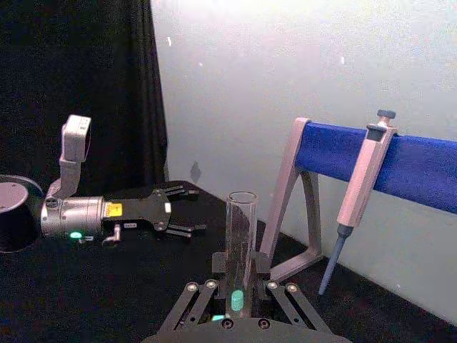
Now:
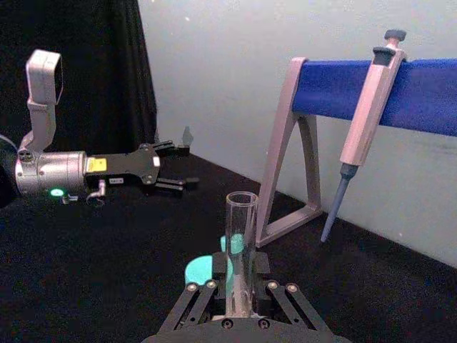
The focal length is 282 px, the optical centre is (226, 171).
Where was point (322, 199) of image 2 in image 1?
[323, 244]
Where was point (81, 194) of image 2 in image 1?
[97, 237]
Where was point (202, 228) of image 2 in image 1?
[207, 269]
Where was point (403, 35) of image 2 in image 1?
[393, 115]
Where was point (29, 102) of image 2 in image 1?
[61, 159]
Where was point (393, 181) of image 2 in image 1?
[390, 233]
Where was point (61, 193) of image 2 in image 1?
[79, 235]
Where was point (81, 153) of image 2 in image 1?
[99, 199]
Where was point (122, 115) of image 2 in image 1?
[134, 147]
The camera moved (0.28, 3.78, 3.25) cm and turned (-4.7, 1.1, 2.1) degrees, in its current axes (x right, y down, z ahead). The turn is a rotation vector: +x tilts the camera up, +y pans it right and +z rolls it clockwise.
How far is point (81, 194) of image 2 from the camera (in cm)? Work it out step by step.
Same point in image 1: (97, 237)
Lens distortion: small
Without the rotation = (97, 237) rotated by (4.7, -1.1, -2.1) degrees = (95, 218)
Shift in y = 218 − 194 = 24 px
Pixels from centre = 218 − 171 = 47 px
Depth = (focal length × move down − pixels from centre × move ahead) / shift = (282 × 3.78 − 47 × 3.25) / 24 = (1065.96 − 152.75) / 24 = 913.21 / 24 = 38.1 cm
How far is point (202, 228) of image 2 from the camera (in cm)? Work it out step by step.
Same point in image 1: (207, 269)
Lens distortion: small
Without the rotation = (207, 269) rotated by (4.7, -1.1, -2.1) degrees = (205, 245)
Shift in y = 245 − 228 = 17 px
Pixels from centre = 245 − 171 = 74 px
Depth = (focal length × move down − pixels from centre × move ahead) / shift = (282 × 3.78 − 74 × 3.25) / 17 = (1065.96 − 240.5) / 17 = 825.46 / 17 = 48.6 cm
